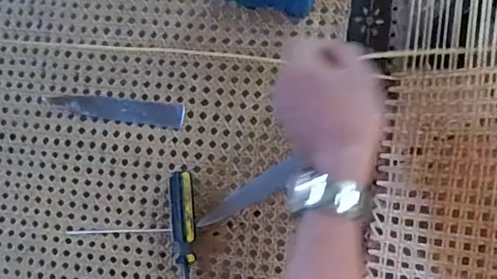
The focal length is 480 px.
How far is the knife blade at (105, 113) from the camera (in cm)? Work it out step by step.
Edges: (43, 100), (185, 116)
Physical size: about 14.1 cm
Apparent size = sqrt((185 - 43)^2 + (116 - 100)^2) = 143 px
Depth = focal length * physical size / apparent size = 480 * 14.1 / 143 = 47.3 cm
